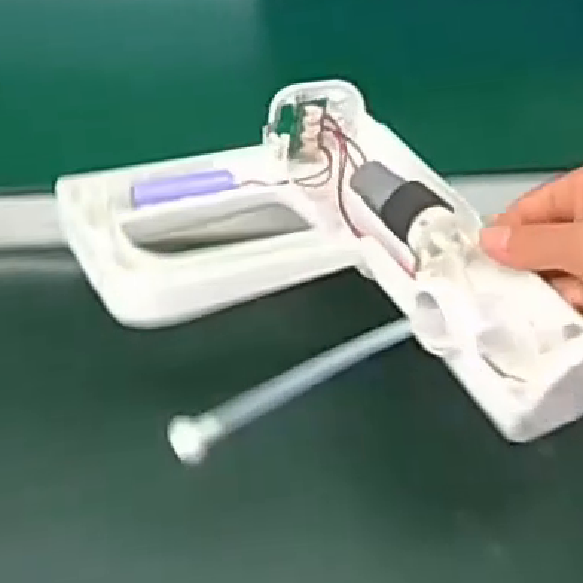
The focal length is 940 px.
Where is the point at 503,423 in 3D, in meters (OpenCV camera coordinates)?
(0.085, 0.051, 0.398)

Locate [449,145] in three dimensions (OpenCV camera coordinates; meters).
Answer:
(0.128, -0.120, 0.757)

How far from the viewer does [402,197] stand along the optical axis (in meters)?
0.46

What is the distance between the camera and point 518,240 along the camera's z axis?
0.44m

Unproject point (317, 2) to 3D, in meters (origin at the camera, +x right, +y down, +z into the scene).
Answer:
(0.022, -0.238, 0.748)

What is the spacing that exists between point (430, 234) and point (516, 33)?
36.6cm

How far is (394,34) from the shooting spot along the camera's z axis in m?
0.76

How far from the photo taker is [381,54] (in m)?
0.76

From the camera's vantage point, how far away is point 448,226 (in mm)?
451

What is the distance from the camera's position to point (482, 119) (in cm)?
75.3

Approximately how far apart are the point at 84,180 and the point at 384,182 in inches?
5.82

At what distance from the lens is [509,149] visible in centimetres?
74.7

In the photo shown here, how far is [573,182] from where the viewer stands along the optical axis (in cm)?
43.4

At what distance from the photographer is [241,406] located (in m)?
0.42

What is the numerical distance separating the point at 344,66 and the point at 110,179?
0.36 m
